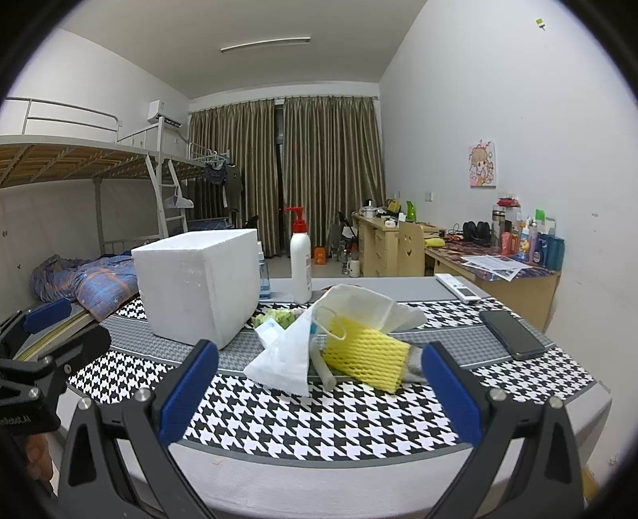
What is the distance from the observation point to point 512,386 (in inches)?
8.72

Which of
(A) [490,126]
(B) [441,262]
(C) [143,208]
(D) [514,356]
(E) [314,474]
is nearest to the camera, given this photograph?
(E) [314,474]

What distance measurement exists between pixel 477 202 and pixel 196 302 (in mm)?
1740

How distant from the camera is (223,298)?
347mm

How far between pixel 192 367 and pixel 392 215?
306.7 centimetres

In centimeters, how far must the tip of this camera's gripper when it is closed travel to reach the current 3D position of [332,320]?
17.8

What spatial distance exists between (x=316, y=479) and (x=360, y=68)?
437.4 cm

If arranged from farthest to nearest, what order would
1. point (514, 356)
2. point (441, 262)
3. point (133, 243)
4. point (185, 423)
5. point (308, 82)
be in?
point (308, 82)
point (133, 243)
point (441, 262)
point (514, 356)
point (185, 423)

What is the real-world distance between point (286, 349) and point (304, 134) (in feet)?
13.189

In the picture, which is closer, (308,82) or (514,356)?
(514,356)

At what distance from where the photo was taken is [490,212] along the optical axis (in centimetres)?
125.6

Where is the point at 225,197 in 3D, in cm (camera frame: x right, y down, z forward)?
(-140.9, -112.2, 336.6)

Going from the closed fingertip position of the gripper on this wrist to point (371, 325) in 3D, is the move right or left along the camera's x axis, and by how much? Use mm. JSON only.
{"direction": "right", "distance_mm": 62}

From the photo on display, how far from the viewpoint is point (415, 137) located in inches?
90.29

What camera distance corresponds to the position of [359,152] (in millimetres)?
3628

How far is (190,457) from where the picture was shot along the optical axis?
159 mm

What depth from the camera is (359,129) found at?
3.516 m

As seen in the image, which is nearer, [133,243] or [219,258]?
[219,258]

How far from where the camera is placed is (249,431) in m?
0.205

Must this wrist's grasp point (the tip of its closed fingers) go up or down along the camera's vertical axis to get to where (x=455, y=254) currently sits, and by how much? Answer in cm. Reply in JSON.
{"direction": "up", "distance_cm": 11.2}

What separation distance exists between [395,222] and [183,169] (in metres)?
2.565

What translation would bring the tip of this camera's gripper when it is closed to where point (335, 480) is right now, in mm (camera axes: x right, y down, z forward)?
(12, 141, 23)

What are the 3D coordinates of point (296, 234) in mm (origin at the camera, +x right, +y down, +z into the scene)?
(-46, -76, 491)

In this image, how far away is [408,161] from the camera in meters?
2.607

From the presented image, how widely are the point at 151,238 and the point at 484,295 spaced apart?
244.2cm

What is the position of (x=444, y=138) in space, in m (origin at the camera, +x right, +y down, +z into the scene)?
(1.083, -1.152, 1.680)
